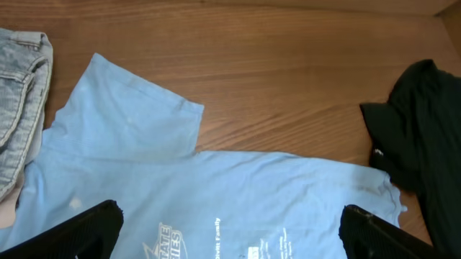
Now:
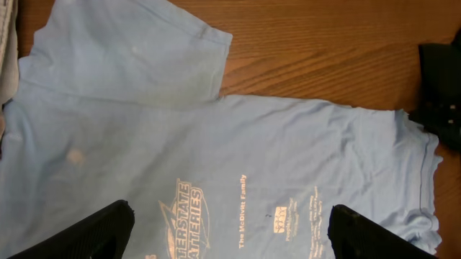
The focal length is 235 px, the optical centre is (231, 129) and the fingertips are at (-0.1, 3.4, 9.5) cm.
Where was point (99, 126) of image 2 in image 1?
[97, 180]
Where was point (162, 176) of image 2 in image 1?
[146, 221]
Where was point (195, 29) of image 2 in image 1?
[175, 103]
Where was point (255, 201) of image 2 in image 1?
[229, 242]
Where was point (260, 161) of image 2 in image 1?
[231, 206]
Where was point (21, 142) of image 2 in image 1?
[35, 193]
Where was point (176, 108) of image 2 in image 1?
[159, 163]
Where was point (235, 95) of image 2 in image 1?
[208, 151]
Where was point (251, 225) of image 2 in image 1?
out of view
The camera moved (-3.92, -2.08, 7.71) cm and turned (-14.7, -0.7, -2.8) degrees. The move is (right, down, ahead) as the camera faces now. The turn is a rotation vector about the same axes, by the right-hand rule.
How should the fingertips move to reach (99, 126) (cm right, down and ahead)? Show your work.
In image 1: (97, 180)
Lens distortion: small
Corrected for the turn = (97, 180) rotated by (14.7, 0.7, 2.8) degrees = (102, 112)
Parallax in y = 112 - 126 = -14 px
Pixels from centre = 112 - 129 = -17 px
Depth = (focal length * move down - pixels from centre * move ahead) / parallax = (235 * (-2.08) - (-17) * 7.71) / (-14) = (-488.8 - (-131.07)) / (-14) = -357.73 / (-14) = 25.6 cm
Right of the camera: about -14.6 cm
Down from the camera: about -0.3 cm
From the fingertips = (right, down, depth) - fingertips = (-14.6, -0.3, 25.6) - (-0.1, 3.4, 9.5) = (-14.5, -3.7, 16.1) cm
Between the fingers? no
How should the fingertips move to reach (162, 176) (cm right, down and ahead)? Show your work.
In image 1: (146, 221)
Lens distortion: small
Corrected for the turn = (146, 221) rotated by (14.7, 0.7, 2.8) degrees = (152, 152)
Parallax in y = 152 - 176 = -24 px
Pixels from centre = 152 - 129 = 23 px
Depth = (focal length * move down - pixels from centre * move ahead) / parallax = (235 * (-2.08) - 23 * 7.71) / (-24) = (-488.8 - 177.33) / (-24) = -666.13 / (-24) = 27.8 cm
Right of the camera = (x - centre x) * depth / focal length = (162 - 231) * 27.8 / 235 = -8.2 cm
Down from the camera = (y - centre y) * depth / focal length = (176 - 129) * 27.8 / 235 = 5.6 cm
From the fingertips = (right, down, depth) - fingertips = (-8.2, 5.6, 27.8) - (-0.1, 3.4, 9.5) = (-8.1, 2.2, 18.3) cm
Between the fingers? no
